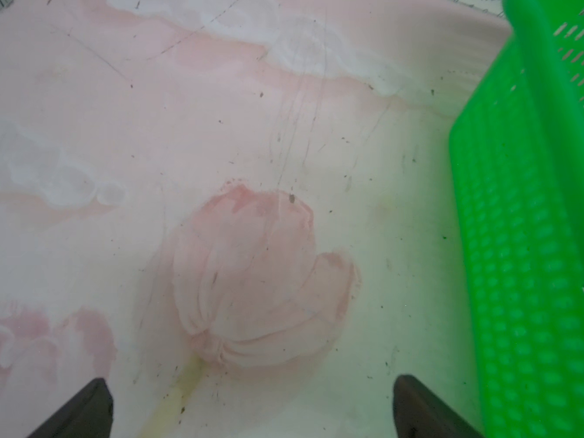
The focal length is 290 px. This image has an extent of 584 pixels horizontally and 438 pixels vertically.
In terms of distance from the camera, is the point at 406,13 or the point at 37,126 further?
the point at 406,13

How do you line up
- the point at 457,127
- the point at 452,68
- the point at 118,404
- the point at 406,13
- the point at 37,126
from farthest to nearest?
1. the point at 406,13
2. the point at 452,68
3. the point at 457,127
4. the point at 37,126
5. the point at 118,404

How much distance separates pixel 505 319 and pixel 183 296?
0.168 m

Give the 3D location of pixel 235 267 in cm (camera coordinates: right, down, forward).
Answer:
(-3.5, 2.7, 17.1)

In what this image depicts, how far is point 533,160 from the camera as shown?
0.527 feet

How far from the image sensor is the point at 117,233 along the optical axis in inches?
6.31

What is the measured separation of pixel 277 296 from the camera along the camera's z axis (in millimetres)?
170

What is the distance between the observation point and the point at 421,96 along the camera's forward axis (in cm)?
27.0

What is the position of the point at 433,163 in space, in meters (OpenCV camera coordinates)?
(0.105, -0.039, 0.241)

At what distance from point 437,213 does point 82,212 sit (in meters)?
0.234

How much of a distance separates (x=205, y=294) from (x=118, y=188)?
0.274ft

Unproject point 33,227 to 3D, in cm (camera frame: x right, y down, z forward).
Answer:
(-14.8, 0.4, 14.9)

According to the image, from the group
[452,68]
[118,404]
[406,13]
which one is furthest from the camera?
[406,13]

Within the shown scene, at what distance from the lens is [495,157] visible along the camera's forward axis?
0.620ft

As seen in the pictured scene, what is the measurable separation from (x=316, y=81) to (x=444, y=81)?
0.391ft

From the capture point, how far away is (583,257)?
11.6 centimetres

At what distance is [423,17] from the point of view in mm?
320

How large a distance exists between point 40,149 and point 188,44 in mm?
134

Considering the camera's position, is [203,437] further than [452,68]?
No

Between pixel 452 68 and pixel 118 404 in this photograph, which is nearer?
pixel 118 404

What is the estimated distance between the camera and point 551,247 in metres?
0.143

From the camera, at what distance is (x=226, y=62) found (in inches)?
9.21

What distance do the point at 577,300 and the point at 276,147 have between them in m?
0.166
